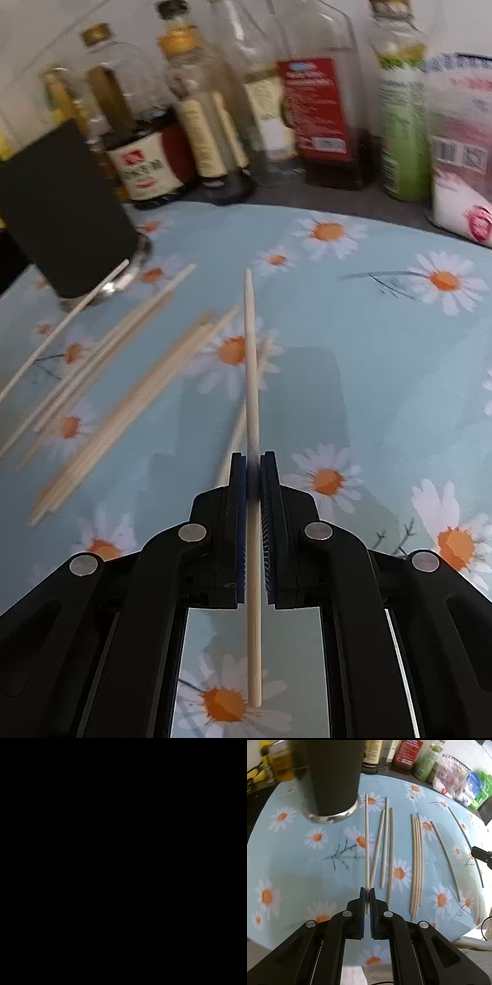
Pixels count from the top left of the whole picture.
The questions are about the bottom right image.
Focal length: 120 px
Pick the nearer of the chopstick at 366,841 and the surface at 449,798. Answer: The chopstick at 366,841.
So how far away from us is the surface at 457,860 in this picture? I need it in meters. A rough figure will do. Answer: Roughly 0.22 meters.
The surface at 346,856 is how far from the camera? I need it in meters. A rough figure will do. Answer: Roughly 0.17 meters.
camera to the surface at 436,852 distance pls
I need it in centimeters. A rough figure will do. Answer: Roughly 21 centimeters.
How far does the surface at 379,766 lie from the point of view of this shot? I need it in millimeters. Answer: Roughly 253 millimeters.
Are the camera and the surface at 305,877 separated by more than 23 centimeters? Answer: No.
